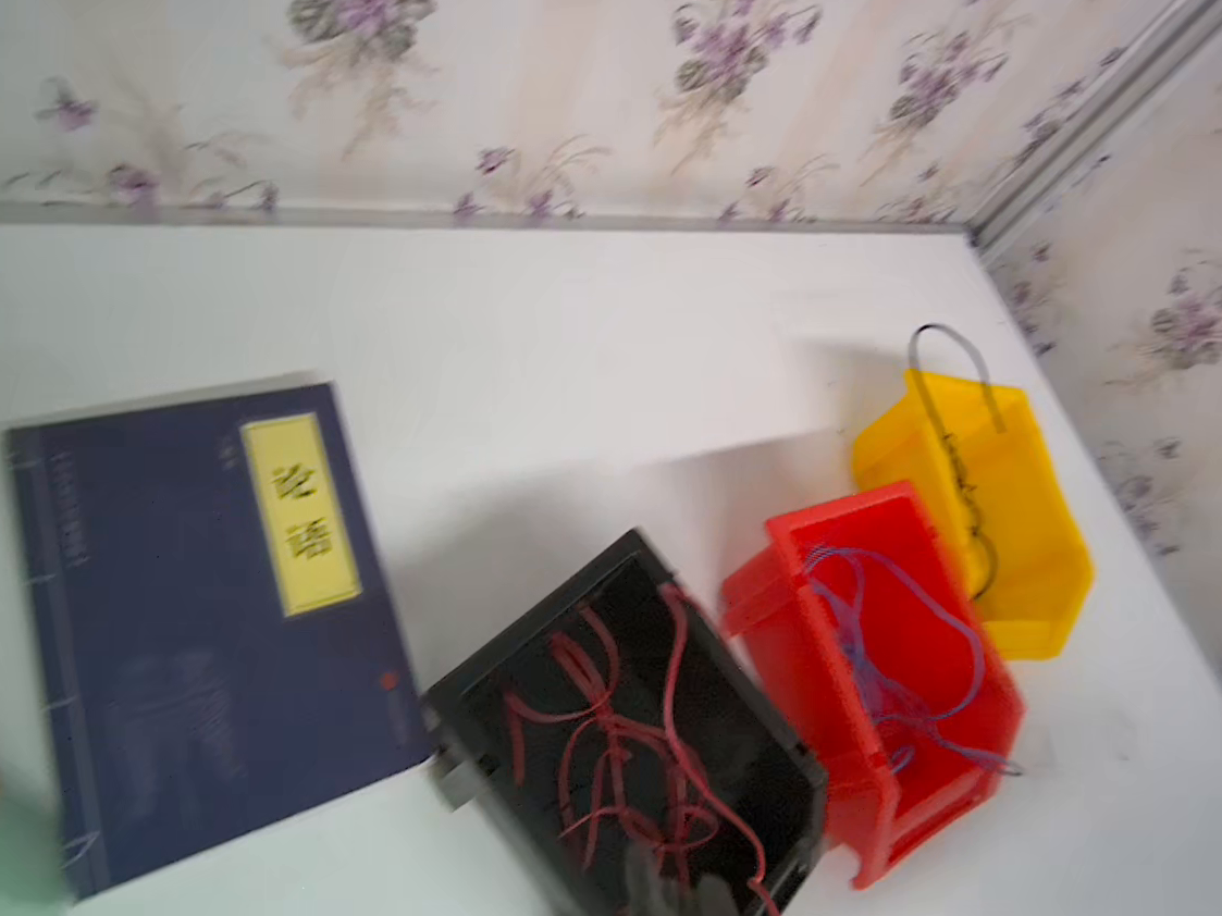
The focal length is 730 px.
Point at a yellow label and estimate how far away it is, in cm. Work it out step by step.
Pixel: (283, 446)
Endpoints: (277, 418), (323, 606)
Size in the image = √((323 - 277)² + (606 - 418)²) = 194 px
True size ≈ 9.1 cm
Depth = focal length · true size / size in the image = 730 · 9.1 / 194 = 34.2 cm
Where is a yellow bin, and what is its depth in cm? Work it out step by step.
Pixel: (1031, 605)
Endpoints: (905, 397), (1082, 605)
Size in the image = √((1082 - 905)² + (605 - 397)²) = 273 px
True size ≈ 18.1 cm
Depth = focal length · true size / size in the image = 730 · 18.1 / 273 = 48.4 cm
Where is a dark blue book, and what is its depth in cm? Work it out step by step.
Pixel: (233, 695)
Endpoints: (185, 403), (249, 830)
Size in the image = √((249 - 185)² + (830 - 403)²) = 432 px
True size ≈ 18.2 cm
Depth = focal length · true size / size in the image = 730 · 18.2 / 432 = 30.8 cm
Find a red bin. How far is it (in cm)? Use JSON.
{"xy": [886, 809], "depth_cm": 35.2}
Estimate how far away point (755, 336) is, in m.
0.558
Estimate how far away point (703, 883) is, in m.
0.092
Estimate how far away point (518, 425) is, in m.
0.431
